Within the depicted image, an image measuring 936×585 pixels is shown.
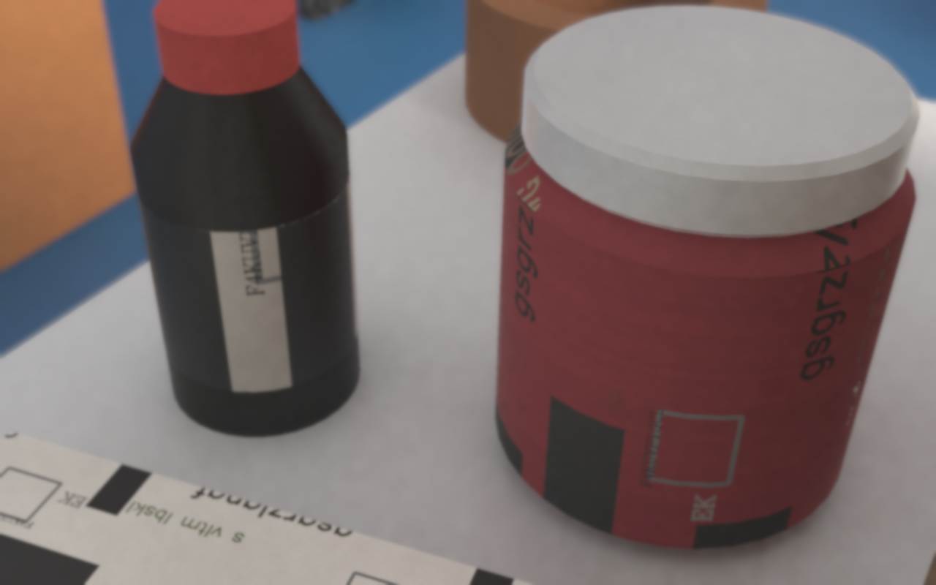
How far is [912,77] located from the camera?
1933 mm

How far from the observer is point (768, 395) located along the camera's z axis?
0.738ft

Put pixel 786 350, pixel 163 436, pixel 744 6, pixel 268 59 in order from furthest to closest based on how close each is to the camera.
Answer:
1. pixel 744 6
2. pixel 163 436
3. pixel 268 59
4. pixel 786 350

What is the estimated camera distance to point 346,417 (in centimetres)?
29.1

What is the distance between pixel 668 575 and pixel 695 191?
0.306ft

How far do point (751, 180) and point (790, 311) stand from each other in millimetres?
29

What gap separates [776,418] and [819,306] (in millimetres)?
27

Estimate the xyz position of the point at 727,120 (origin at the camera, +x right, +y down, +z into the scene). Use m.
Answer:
(0.049, -0.032, 0.214)

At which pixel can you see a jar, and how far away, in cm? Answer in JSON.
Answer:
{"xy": [696, 268], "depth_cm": 20.8}

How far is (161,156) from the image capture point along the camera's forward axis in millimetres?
247

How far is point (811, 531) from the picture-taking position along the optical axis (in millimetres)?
262

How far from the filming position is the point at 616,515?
248 mm

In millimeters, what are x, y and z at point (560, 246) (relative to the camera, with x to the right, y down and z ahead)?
(18, -9, 221)

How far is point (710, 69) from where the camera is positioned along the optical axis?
0.232 metres

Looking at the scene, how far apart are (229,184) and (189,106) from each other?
0.019 meters

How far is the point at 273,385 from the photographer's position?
27.6 cm

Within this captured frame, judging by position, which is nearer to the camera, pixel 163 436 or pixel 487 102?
pixel 163 436

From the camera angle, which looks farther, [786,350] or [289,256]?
[289,256]
